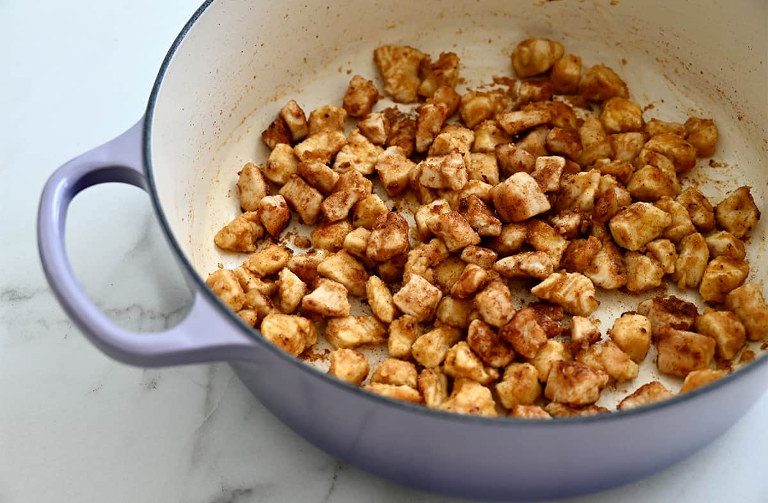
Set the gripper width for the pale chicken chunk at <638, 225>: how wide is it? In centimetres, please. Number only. 1.9
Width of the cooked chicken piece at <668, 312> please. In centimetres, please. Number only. 1.8
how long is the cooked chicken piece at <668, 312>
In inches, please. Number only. 1.0
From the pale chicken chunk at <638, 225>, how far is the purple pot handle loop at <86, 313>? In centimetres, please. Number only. 24.7
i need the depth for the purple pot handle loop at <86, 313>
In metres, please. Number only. 0.488
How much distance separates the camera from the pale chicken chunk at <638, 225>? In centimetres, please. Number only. 60.0
